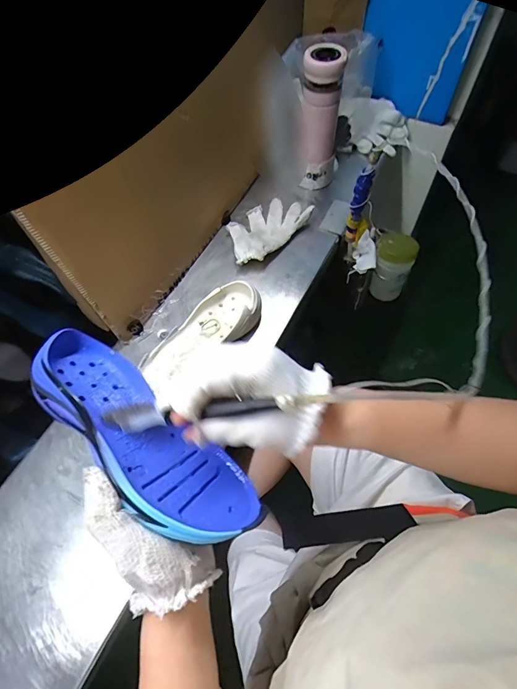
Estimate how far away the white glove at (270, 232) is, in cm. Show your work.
Edges: (234, 253), (314, 206)
Real size ≈ 17.5 cm
Apparent size = √((314 - 234)² + (253 - 206)²) = 93 px
Focal length ≈ 380 px
Distance = focal length × real size / apparent size = 380 × 17.5 / 93 = 71.5 cm
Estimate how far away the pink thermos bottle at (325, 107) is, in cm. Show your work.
Edges: (326, 42), (317, 190)
Real size ≈ 27.0 cm
Apparent size = √((326 - 317)² + (190 - 42)²) = 148 px
Distance = focal length × real size / apparent size = 380 × 27.0 / 148 = 69.3 cm
